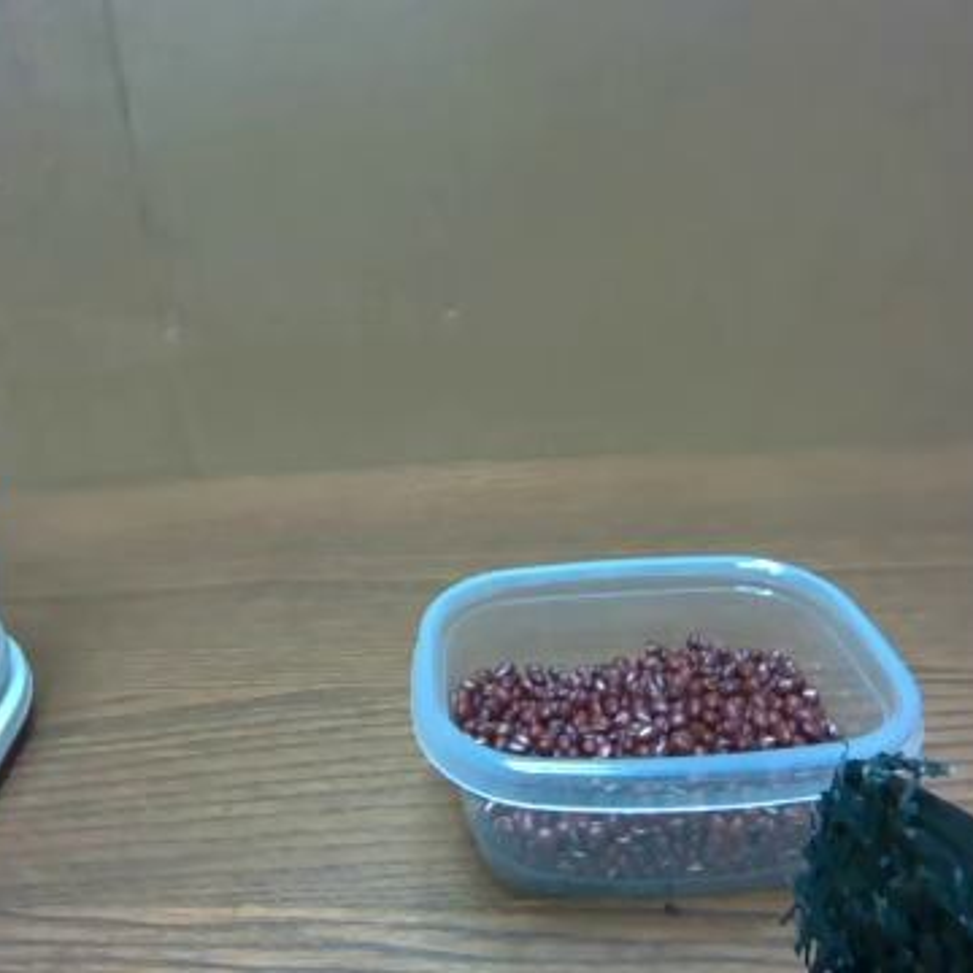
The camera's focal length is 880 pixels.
Along the line the hand is pointing, how far ahead of the fingertips does the beans at pixel [636, 706] lie, in centimeters? Tell me briefly. Roughly 18.2 centimeters.
Relative to the gripper, how far over to the left or right is the beans at pixel [636, 706], in centimeters? Tell me briefly. About 8.4 centimeters to the right.
Looking at the gripper, is the tub at pixel [655, 574] off to its left or its right? Tell me briefly. Right, that's it.
If the end effector travels 55 centimeters straight along where it's pointed, does it stop short of the tub at pixel [655, 574]? Reply YES or NO. NO.
